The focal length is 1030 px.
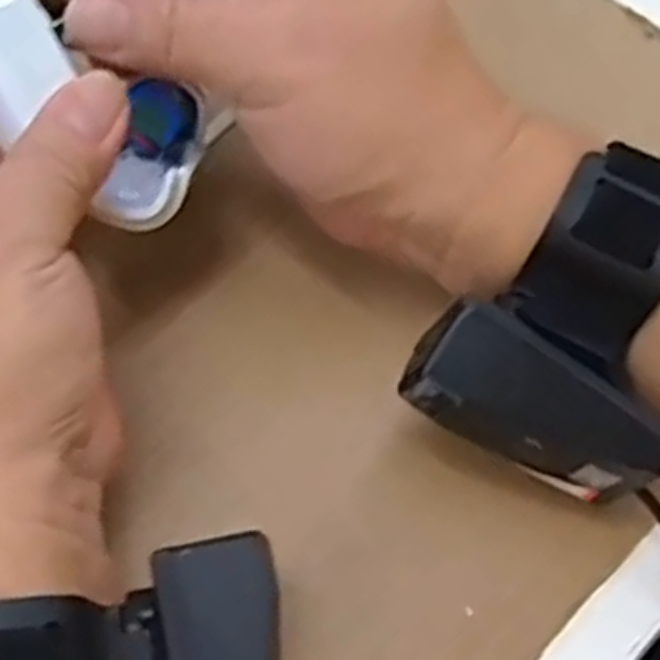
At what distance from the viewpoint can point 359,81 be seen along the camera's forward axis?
275 mm

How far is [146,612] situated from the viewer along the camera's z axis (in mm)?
249

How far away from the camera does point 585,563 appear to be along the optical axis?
305mm

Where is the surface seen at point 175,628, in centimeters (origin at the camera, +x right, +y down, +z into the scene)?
(-3.7, 7.2, 24.4)

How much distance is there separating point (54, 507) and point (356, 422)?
0.371 feet

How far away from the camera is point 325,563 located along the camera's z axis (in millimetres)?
308

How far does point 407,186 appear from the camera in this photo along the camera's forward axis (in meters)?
0.28

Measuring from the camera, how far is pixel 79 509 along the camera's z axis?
254 millimetres

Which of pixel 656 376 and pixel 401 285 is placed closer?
pixel 656 376

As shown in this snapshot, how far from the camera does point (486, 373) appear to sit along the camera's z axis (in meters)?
0.28

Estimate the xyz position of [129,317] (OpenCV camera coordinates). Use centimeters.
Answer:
(-6.7, -0.4, 33.8)

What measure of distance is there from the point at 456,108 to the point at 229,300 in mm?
109

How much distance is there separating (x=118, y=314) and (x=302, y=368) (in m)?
0.06

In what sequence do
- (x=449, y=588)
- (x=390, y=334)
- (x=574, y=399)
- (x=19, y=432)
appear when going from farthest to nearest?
1. (x=390, y=334)
2. (x=449, y=588)
3. (x=574, y=399)
4. (x=19, y=432)

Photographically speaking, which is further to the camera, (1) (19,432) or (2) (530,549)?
(2) (530,549)

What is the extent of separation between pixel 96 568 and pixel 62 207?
92 mm

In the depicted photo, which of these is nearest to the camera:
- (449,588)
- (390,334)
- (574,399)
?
(574,399)

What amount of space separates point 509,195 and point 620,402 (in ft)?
0.20

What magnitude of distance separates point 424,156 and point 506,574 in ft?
0.41

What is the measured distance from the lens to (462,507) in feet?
1.03

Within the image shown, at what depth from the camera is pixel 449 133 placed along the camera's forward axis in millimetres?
281

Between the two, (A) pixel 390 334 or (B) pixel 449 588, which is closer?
(B) pixel 449 588

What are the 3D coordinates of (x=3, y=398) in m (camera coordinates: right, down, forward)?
(-0.076, 0.016, 0.234)
